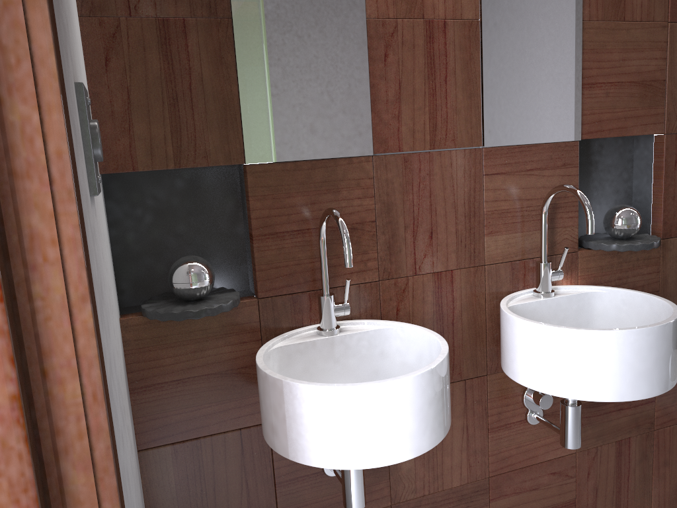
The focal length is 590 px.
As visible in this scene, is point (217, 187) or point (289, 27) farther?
point (217, 187)

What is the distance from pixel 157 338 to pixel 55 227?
754 millimetres

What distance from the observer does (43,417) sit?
0.65m

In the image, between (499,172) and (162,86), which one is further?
(499,172)

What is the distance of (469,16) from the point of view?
1477 mm

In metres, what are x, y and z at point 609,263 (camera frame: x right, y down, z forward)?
(0.81, 0.03, 1.75)

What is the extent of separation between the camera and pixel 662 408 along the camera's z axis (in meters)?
1.92

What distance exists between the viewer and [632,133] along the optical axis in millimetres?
1709

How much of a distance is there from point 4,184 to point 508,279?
52.2 inches

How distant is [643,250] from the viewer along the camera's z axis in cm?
179

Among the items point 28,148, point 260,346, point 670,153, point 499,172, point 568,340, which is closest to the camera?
point 28,148

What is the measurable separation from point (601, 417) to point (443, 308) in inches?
27.4

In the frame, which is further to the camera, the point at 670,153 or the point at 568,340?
the point at 670,153

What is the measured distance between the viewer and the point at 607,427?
185 cm

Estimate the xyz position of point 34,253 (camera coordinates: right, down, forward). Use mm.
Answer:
(-320, 0, 617)

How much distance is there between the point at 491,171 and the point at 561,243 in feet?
1.05

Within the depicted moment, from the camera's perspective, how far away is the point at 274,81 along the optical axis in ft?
4.37

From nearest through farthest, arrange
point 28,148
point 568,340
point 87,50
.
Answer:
point 28,148 < point 87,50 < point 568,340

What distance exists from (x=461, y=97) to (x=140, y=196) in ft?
2.74

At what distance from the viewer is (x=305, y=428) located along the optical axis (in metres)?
1.11

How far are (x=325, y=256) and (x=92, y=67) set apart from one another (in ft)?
2.10

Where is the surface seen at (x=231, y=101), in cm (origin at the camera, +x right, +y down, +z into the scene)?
(-24, -34, 131)

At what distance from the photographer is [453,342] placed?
5.27ft
